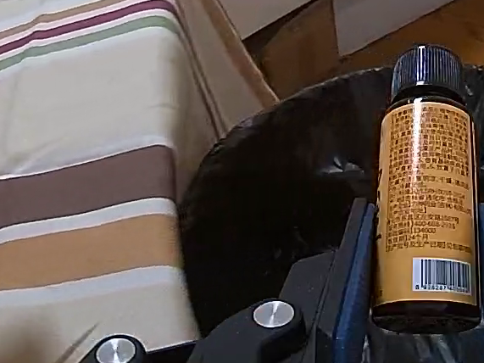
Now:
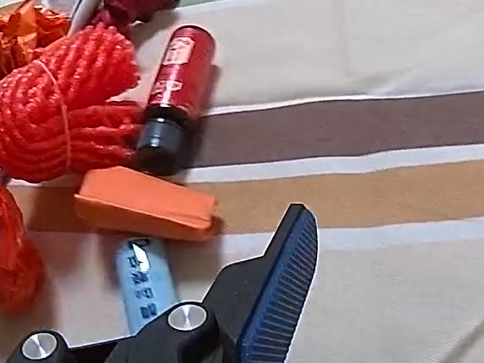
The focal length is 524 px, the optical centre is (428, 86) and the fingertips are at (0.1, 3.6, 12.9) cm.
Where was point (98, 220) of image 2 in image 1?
out of view
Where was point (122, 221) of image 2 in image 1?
out of view
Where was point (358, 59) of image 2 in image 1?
[13, 140]
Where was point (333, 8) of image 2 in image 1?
[10, 91]
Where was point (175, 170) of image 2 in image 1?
out of view
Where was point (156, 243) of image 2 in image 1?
out of view
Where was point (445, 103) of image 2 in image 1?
[58, 177]
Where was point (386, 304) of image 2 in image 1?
out of view
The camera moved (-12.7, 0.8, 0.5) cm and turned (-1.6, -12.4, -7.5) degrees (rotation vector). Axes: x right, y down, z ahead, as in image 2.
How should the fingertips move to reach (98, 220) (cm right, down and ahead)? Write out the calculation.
Same point in image 1: out of view, so can't triangulate
Depth by eye ≈ 15.4 cm
Right of the camera ≈ -11.6 cm
Down from the camera ≈ 4.7 cm
From the fingertips = (right, down, depth) − fingertips = (-11.6, 4.7, 15.4) − (0.1, 3.6, 12.9) = (-11.7, 1.1, 2.5) cm
Between the fingers? no
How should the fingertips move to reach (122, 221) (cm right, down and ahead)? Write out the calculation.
Same point in image 1: out of view, so can't triangulate
Depth by eye ≈ 15.3 cm
Right of the camera ≈ -10.5 cm
Down from the camera ≈ 4.6 cm
From the fingertips = (right, down, depth) − fingertips = (-10.5, 4.6, 15.3) − (0.1, 3.6, 12.9) = (-10.6, 1.0, 2.4) cm
Between the fingers? no
